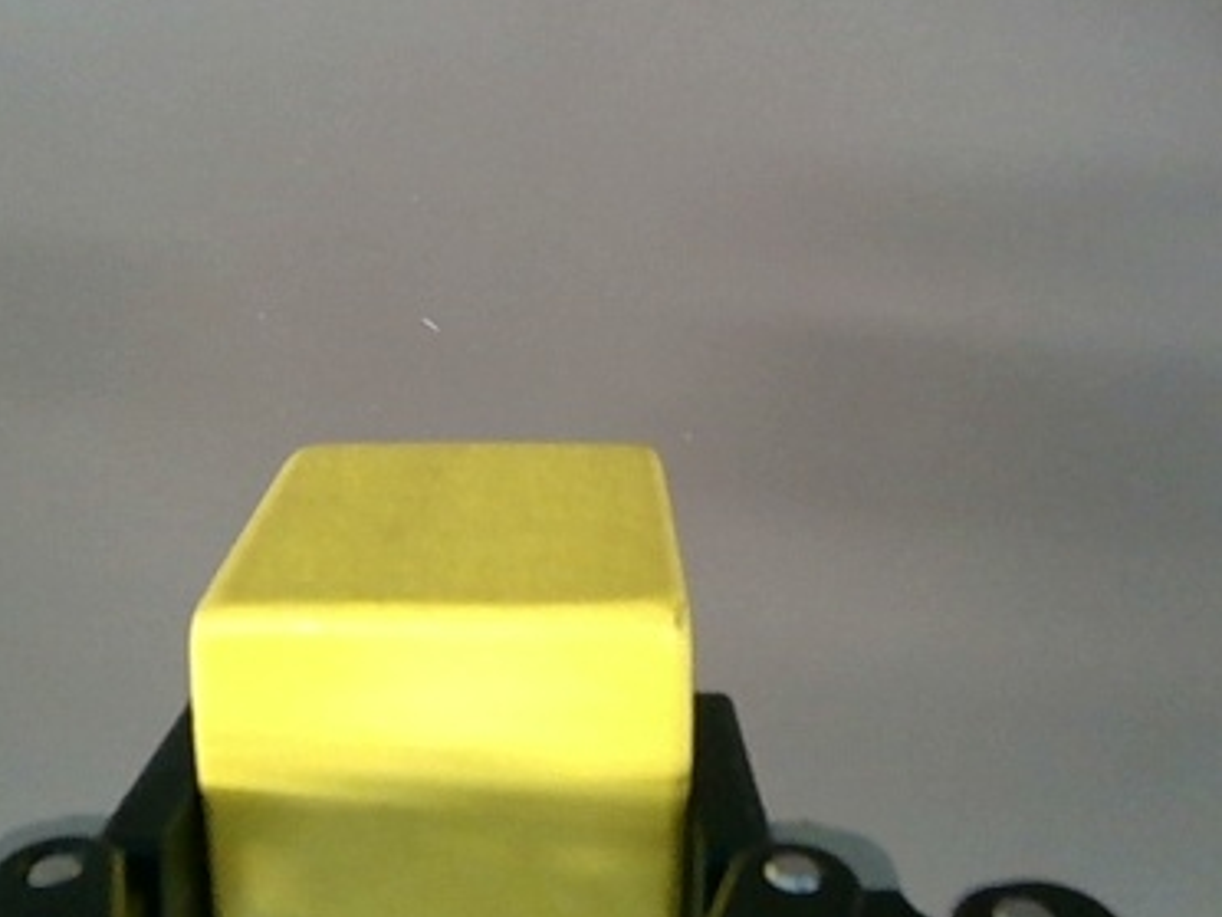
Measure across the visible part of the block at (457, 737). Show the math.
Physical size ~ 5.0 cm
Edges: (195, 737), (691, 737)
Size in pixels = 691 - 195 = 496 px
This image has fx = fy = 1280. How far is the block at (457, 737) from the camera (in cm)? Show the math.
Distance from the camera = focal length * physical size / size in pixels = 1280 * 5.0 / 496 = 12.9 cm
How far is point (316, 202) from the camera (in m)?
0.446
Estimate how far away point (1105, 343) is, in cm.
44.3
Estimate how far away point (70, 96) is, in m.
0.441
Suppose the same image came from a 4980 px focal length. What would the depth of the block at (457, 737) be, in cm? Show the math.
Distance from the camera = focal length * physical size / size in pixels = 4980 * 5.0 / 496 = 50.2 cm
